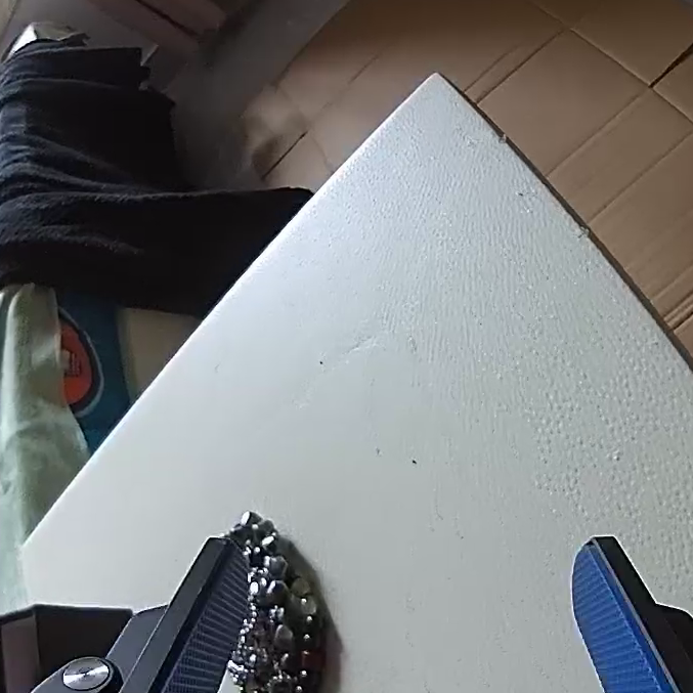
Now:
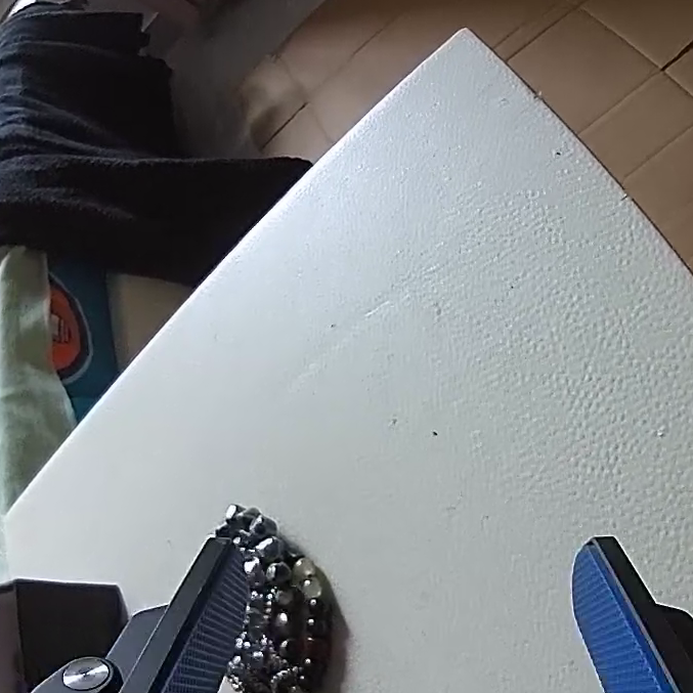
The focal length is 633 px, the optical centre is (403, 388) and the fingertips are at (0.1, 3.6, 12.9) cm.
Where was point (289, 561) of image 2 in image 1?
[287, 579]
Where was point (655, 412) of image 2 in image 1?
[611, 436]
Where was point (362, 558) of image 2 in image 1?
[354, 571]
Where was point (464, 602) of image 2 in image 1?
[446, 613]
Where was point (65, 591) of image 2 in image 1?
[81, 615]
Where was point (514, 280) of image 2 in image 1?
[483, 315]
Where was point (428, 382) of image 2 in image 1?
[408, 411]
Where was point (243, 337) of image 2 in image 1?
[242, 370]
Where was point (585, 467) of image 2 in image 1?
[548, 489]
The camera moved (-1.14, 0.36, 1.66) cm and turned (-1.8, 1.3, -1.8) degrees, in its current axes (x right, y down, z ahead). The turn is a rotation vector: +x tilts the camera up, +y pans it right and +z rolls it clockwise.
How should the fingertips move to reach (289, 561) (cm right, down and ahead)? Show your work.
Same point in image 1: (287, 579)
Lens distortion: too large to triangulate
Estimated depth ≈ 21.8 cm
Right of the camera ≈ -4.1 cm
Down from the camera ≈ 6.2 cm
From the fingertips = (right, down, depth) − fingertips = (-4.1, 6.2, 21.8) − (0.1, 3.6, 12.9) = (-4.2, 2.6, 8.9) cm
Would the fingertips close on that exact spot? no
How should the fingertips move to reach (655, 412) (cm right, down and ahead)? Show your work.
Same point in image 1: (611, 436)
Lens distortion: too large to triangulate
Estimated depth ≈ 15.7 cm
Right of the camera ≈ 6.6 cm
Down from the camera ≈ 0.6 cm
From the fingertips = (right, down, depth) − fingertips = (6.6, 0.6, 15.7) − (0.1, 3.6, 12.9) = (6.5, -3.0, 2.8) cm
Would the fingertips close on that exact spot? no
